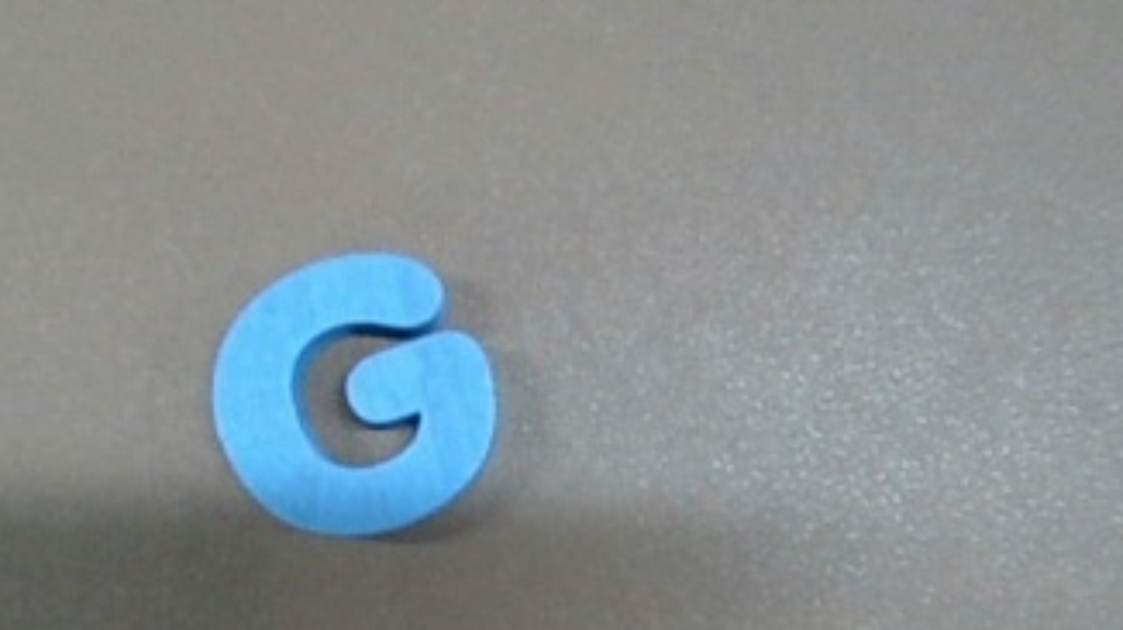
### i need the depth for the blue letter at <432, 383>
Somewhere near 5.9 in.

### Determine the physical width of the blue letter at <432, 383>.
I'd put it at 1.1 in.

